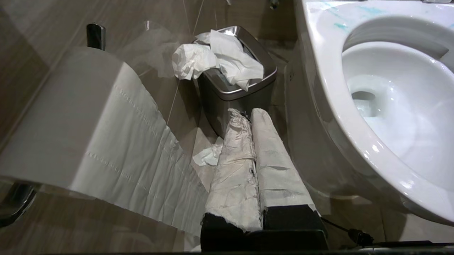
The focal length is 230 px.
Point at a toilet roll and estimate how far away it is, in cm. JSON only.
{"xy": [82, 117], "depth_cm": 15.5}
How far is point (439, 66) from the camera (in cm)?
50.8
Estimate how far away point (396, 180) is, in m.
0.32
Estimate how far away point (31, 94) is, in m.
0.20
